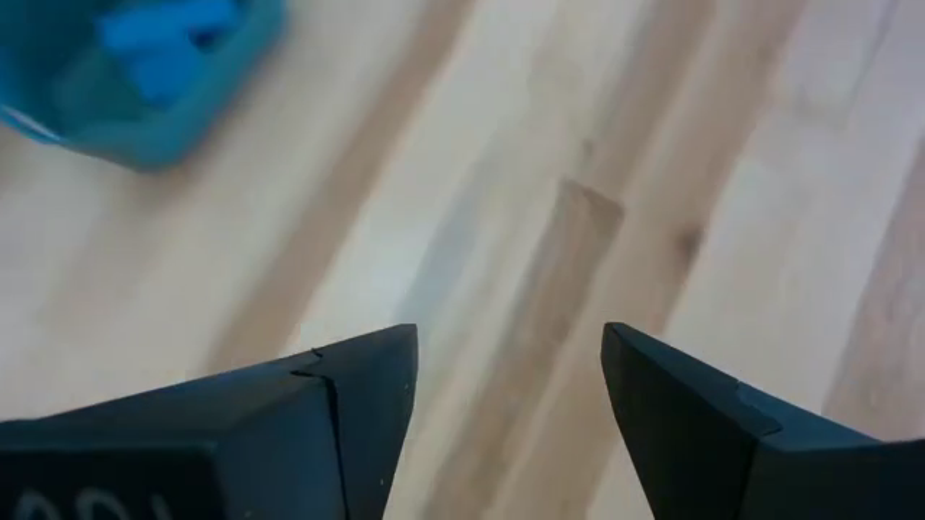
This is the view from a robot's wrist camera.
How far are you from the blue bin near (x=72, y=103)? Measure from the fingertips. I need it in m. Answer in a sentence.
The gap from the gripper tips to the blue bin is around 0.297 meters.

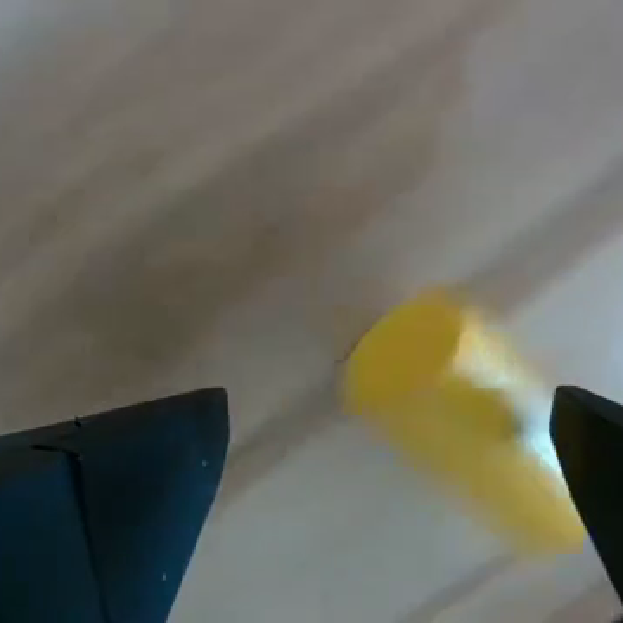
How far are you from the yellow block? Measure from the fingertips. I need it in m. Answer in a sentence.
The gap from the gripper tips to the yellow block is around 0.016 meters.

